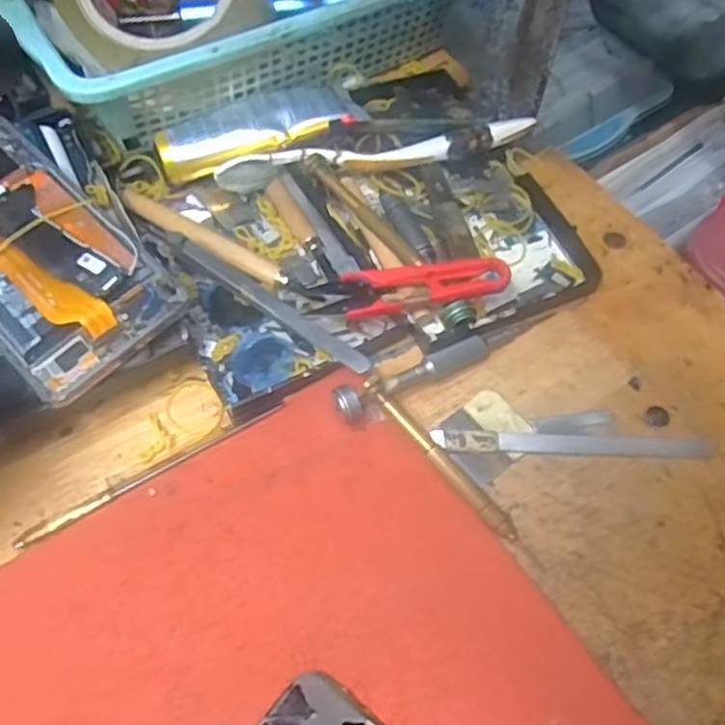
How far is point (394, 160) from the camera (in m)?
0.383
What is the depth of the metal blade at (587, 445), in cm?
32.5
